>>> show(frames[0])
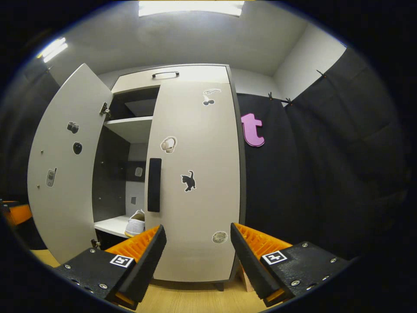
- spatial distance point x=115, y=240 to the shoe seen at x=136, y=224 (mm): 280
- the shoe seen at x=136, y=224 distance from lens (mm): 338
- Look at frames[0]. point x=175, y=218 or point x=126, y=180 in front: point x=175, y=218
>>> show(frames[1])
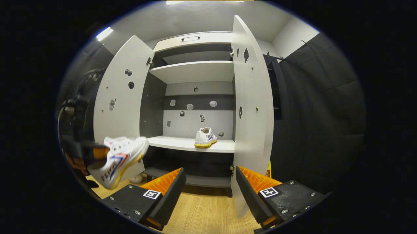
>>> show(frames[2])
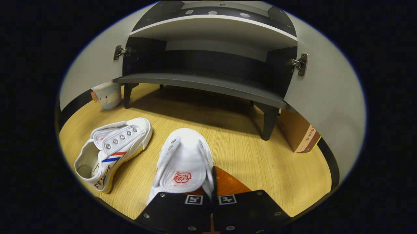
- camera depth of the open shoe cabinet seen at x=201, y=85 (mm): 190
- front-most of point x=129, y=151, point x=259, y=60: point x=129, y=151
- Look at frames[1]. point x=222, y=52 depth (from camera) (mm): 523
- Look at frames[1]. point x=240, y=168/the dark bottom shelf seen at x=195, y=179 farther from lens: dark bottom shelf seen at x=195, y=179
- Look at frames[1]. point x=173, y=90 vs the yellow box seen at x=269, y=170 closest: yellow box seen at x=269, y=170
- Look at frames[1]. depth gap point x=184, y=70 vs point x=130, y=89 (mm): 164
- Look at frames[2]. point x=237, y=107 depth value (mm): 405
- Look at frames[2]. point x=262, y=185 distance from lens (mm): 143
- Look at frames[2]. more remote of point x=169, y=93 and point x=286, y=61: point x=169, y=93
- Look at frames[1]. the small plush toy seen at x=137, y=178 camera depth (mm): 381
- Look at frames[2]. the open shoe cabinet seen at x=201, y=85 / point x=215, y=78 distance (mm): 78
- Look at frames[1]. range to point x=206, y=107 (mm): 709
